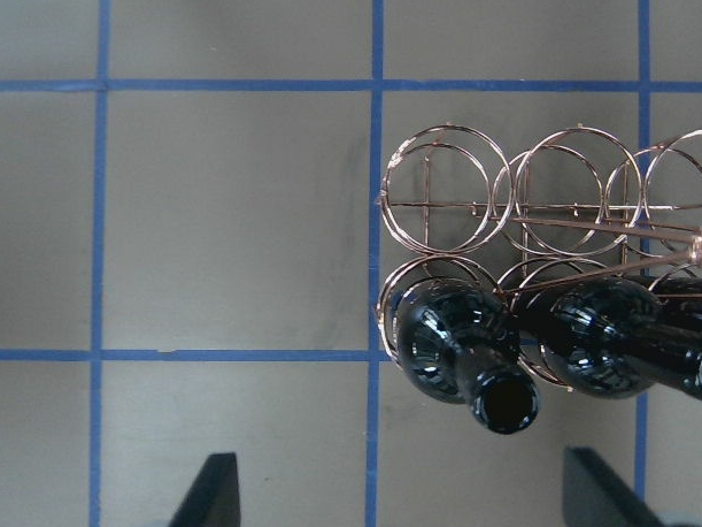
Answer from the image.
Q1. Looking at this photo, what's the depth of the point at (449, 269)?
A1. around 464 millimetres

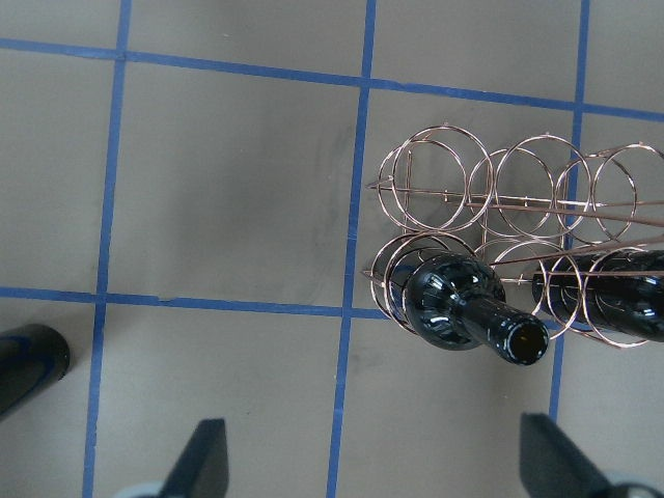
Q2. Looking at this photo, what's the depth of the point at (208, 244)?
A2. around 483 millimetres

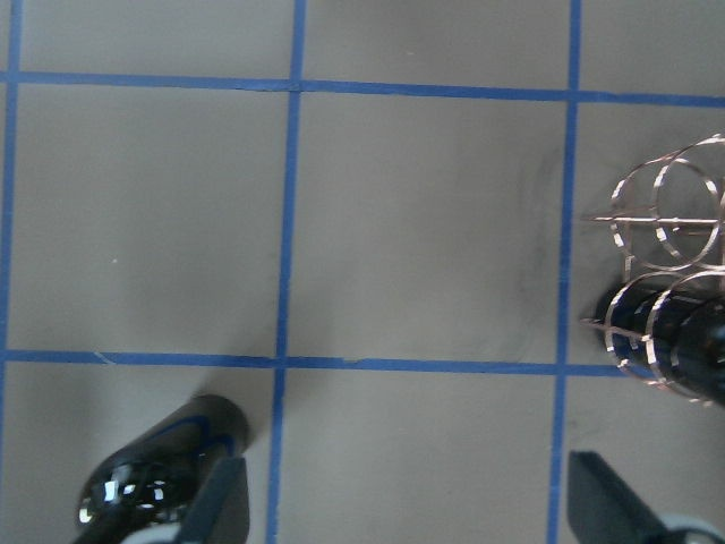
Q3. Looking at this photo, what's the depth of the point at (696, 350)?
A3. around 315 millimetres

